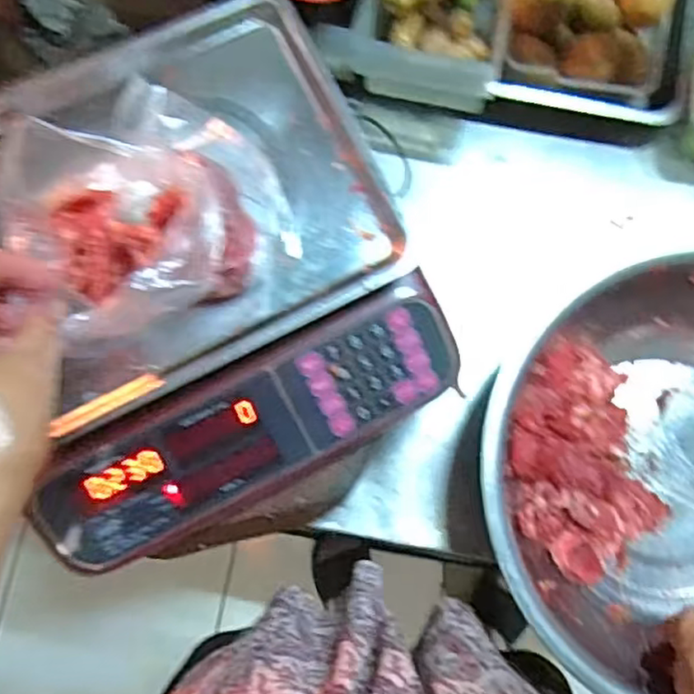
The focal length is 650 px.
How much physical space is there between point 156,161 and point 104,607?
3.381 ft

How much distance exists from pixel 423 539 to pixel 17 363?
0.405 m

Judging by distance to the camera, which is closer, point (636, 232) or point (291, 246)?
point (291, 246)

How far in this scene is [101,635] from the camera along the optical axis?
119.0 centimetres

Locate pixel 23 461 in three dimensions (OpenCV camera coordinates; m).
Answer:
(-0.143, 0.051, 0.310)

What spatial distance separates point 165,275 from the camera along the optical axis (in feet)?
1.203

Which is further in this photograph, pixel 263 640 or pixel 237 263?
pixel 263 640

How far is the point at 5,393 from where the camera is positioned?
1.009 ft

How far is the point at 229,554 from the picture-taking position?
1.250 m

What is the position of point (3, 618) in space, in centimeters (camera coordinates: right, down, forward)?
(-54.7, 43.5, 112.7)

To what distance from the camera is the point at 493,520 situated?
19.45 inches

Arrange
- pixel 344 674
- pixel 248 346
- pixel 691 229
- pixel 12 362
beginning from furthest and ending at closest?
pixel 691 229 > pixel 248 346 > pixel 344 674 > pixel 12 362

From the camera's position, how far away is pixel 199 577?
4.060 feet

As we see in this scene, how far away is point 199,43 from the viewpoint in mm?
476

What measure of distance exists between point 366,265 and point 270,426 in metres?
0.139

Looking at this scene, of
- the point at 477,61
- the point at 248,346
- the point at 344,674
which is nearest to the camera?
the point at 344,674

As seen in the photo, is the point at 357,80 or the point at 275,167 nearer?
the point at 275,167

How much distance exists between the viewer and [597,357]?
0.598m

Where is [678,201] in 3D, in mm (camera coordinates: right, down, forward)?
(347, -152, 645)

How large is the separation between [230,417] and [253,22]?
286 mm

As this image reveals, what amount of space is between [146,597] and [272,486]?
839mm

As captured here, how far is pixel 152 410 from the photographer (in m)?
0.464

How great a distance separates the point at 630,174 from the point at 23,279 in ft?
1.869
